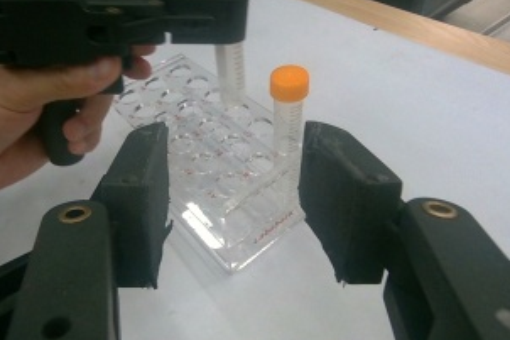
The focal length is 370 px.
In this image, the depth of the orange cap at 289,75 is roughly 8 inches.
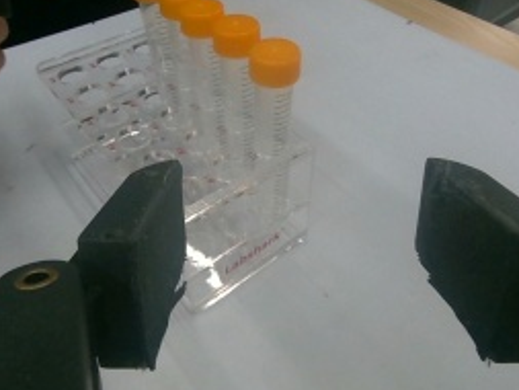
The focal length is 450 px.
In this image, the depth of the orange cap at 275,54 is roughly 7 inches.
